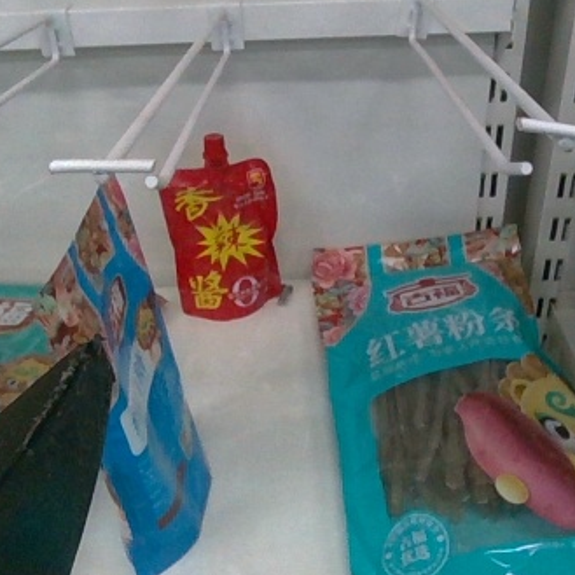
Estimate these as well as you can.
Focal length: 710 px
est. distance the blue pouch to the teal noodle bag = 22 centimetres.
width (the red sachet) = 9 centimetres.
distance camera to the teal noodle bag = 46 centimetres.
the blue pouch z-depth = 41 centimetres.
